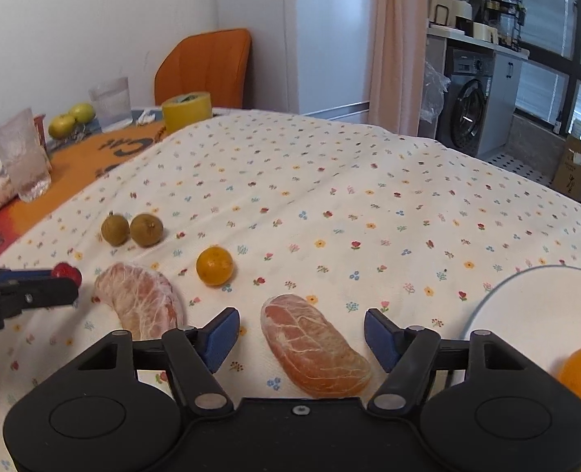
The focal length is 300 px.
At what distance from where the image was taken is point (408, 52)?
0.899 metres

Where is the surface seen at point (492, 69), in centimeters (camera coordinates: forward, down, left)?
(134.8, -103.2, -122.1)

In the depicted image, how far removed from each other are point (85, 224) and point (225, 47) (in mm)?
891

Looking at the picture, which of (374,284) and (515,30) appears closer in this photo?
(374,284)

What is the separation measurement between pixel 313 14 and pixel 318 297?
0.866 meters

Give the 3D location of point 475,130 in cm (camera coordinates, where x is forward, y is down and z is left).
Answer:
(154.3, -66.0, -112.7)

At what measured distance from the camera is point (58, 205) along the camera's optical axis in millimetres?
301

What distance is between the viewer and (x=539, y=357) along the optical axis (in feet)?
0.396

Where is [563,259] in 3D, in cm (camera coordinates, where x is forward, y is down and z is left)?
(18.8, 1.9, -24.2)

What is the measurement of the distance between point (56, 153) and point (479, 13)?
110.14 inches

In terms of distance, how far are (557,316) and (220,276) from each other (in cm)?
21.5

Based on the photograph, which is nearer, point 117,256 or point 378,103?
point 117,256

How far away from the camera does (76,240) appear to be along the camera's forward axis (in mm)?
235

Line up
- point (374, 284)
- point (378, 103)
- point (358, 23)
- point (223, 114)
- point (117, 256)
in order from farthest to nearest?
point (378, 103) > point (358, 23) > point (223, 114) > point (117, 256) > point (374, 284)

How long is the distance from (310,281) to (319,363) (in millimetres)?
69

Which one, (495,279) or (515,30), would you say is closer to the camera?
(495,279)

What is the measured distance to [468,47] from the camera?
1.139 meters

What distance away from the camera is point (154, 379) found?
137 millimetres

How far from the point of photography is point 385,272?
19.0 cm

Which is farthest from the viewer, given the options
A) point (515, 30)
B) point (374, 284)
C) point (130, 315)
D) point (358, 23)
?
point (515, 30)

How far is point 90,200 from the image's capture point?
28.5cm

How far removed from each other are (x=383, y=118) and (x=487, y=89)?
40.58 inches

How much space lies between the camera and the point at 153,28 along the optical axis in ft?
2.949
